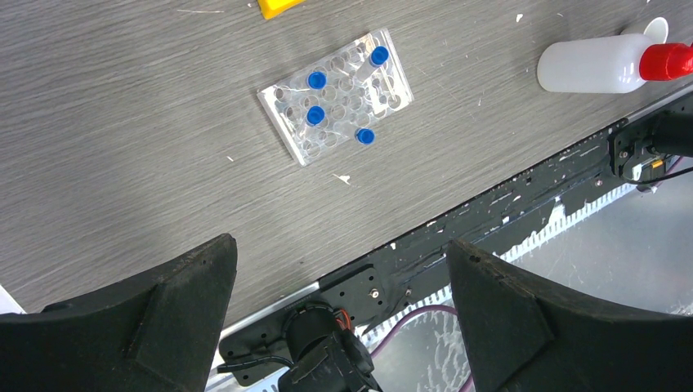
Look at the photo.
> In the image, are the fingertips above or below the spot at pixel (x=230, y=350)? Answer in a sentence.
In the image, the fingertips are above the spot at pixel (x=230, y=350).
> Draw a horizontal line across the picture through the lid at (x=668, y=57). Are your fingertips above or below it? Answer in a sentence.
In the picture, the fingertips are below the lid at (x=668, y=57).
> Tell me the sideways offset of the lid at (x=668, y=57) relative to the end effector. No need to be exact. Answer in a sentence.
The side offset from the fingertips to the lid at (x=668, y=57) works out to 30 cm to the right.
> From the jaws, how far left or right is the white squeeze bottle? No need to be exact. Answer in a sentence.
In the left-right direction, the white squeeze bottle is displaced from the claw by 27 cm to the right.
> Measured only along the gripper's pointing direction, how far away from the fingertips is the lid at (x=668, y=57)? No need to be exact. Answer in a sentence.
The approach-axis offset between the TCP and the lid at (x=668, y=57) is 23 cm.
